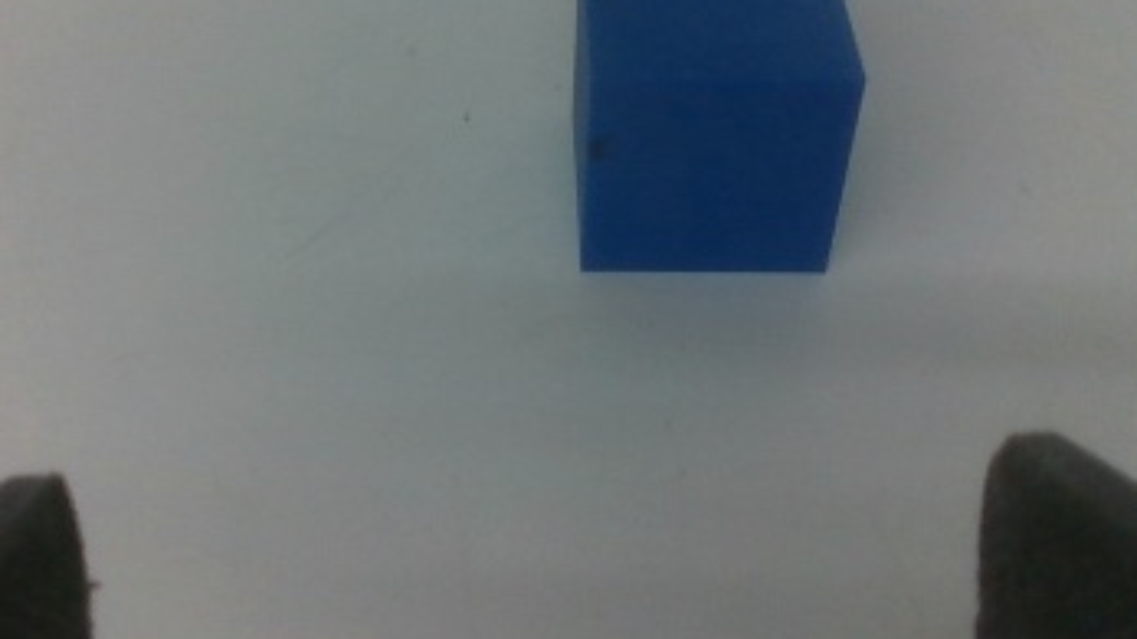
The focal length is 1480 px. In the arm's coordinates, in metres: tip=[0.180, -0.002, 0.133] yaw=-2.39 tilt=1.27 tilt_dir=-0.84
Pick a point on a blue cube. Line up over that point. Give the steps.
Blue cube: pixel (719, 63)
Going straight down, the gripper lands: below the image
Offset right in the image ≈ 0.036 m
Offset up in the image ≈ 0.137 m
Image right, in the arm's axes = (cos(yaw), sin(yaw)) = (cos(-2.39), sin(-2.39)) = (-0.731, -0.683)
Image up, in the arm's axes = (-sin(yaw), cos(yaw)) = (0.683, -0.731)
Move = offset right × image right + offset up × image up = 0.036 × (-0.731, -0.683) + 0.137 × (0.683, -0.731) = (0.067, -0.125) m
Goal = tip + move = (0.180, -0.002) + (0.067, -0.125) = (0.247, -0.127) m
Length of the move = √(0.067² + (-0.125)²) = 0.142 m
Already lined up (within 0.02 m)? 0.142 ≥ 0.02, so no
